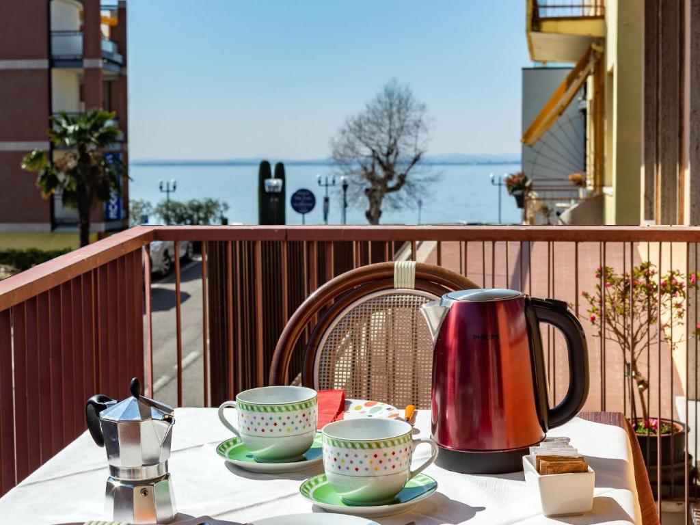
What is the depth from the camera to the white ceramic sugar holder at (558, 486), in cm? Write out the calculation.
Edges: (524, 477), (595, 477)
Physical span parallel to the image plane: about 10.0 cm
Span in the image = 595 - 524 = 71 px
Focal length: about 920 px
Distance = focal length * physical span / span in the image = 920 * 10.0 / 71 = 129.6 cm
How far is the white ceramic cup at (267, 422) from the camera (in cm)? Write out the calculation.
Edges: (218, 418), (317, 418)
Physical span parallel to the image plane: about 16.2 cm
Span in the image = 317 - 218 = 99 px
Distance = focal length * physical span / span in the image = 920 * 16.2 / 99 = 150.5 cm
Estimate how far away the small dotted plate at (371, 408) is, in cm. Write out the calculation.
Edges: (345, 410), (399, 410)
Physical span parallel to the image plane: about 10.6 cm
Span in the image = 399 - 345 = 54 px
Distance = focal length * physical span / span in the image = 920 * 10.6 / 54 = 180.6 cm
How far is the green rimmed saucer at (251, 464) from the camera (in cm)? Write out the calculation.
Edges: (217, 454), (321, 448)
Physical span parallel to the image plane: about 17.3 cm
Span in the image = sqrt((321 - 217)^2 + (454 - 448)^2) = 104 px
Distance = focal length * physical span / span in the image = 920 * 17.3 / 104 = 153.0 cm
